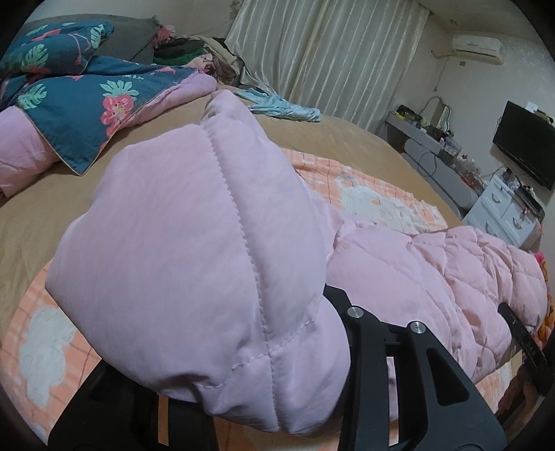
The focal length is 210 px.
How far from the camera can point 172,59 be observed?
4.052 ft

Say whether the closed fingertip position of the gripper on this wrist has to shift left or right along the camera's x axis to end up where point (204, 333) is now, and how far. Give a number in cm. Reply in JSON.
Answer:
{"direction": "left", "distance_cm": 1.9}

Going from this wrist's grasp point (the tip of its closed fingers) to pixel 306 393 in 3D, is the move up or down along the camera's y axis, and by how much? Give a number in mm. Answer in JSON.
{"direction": "down", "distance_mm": 20}

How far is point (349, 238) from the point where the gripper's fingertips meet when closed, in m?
0.06

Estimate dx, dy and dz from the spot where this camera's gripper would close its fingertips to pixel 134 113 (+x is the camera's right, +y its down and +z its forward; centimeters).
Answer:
(-40.7, -34.2, 31.9)

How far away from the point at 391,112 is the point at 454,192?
161.2 centimetres

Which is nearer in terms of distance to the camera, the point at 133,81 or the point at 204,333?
the point at 204,333

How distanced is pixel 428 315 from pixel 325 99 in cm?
275.0

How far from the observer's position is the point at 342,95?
2247 mm

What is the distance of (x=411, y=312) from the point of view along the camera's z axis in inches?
4.43

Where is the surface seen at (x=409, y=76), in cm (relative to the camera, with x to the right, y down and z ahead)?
(180.1, -196.2, 198.5)

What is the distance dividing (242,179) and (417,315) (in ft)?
0.46

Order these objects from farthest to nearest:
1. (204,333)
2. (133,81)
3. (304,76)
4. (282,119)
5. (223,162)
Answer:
(304,76) > (282,119) > (133,81) > (223,162) > (204,333)

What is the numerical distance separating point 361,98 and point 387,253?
2.81m

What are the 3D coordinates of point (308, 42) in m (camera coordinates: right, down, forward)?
(0.363, -2.056, 1.802)

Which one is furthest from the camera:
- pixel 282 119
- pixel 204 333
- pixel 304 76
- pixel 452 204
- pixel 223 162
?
pixel 304 76

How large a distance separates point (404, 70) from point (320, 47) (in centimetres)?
114.8

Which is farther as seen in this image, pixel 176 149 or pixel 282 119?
pixel 282 119

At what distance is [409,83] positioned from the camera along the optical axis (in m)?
2.05

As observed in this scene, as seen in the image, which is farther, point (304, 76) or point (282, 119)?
point (304, 76)

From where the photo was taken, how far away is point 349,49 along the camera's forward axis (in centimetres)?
182.8

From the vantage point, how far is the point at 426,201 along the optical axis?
28.66 inches

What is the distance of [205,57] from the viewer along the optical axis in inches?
54.56

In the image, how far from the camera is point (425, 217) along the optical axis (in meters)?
0.58

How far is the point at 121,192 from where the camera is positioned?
0.200 feet

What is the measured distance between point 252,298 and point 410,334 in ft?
0.21

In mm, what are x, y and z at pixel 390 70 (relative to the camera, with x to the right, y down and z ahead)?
(1445, -1918, 1931)
